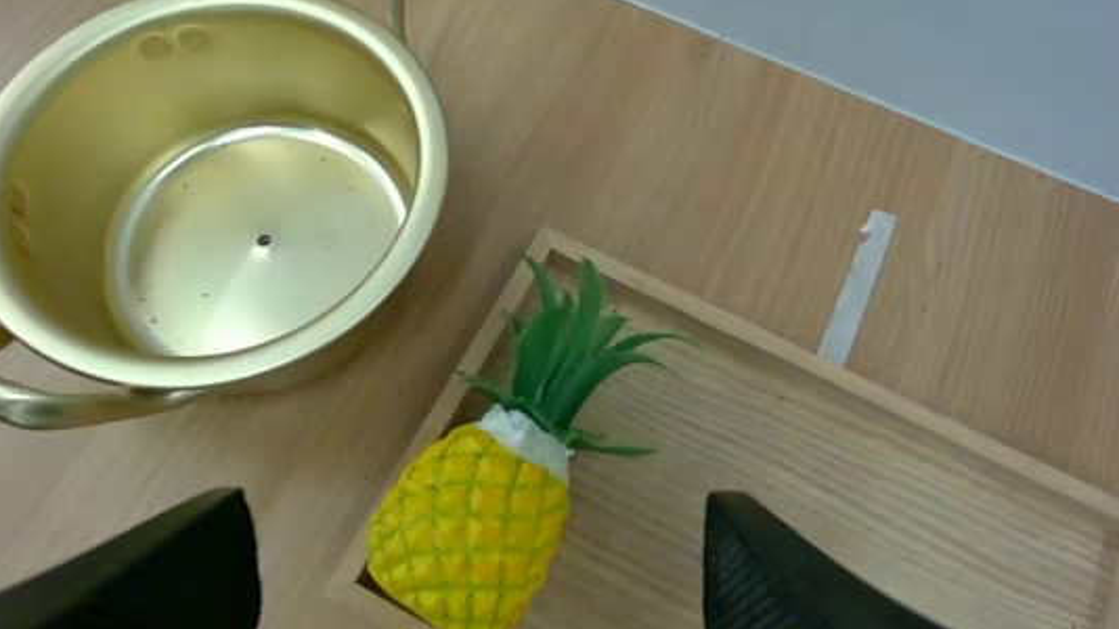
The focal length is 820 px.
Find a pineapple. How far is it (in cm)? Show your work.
Location: (470, 525)
Edges: (428, 619), (613, 315)
Span in pixels = √((613 - 428)² + (619 - 315)²) = 356 px
True span ≈ 11.4 cm
Distance from the camera = focal length × true span / span in pixels = 820 × 11.4 / 356 = 26.3 cm
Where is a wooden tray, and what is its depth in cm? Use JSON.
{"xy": [1019, 556], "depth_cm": 30.2}
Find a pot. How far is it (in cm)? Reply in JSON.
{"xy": [200, 200], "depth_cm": 34.9}
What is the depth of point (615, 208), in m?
0.37
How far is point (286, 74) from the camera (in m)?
0.34
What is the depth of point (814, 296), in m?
0.35
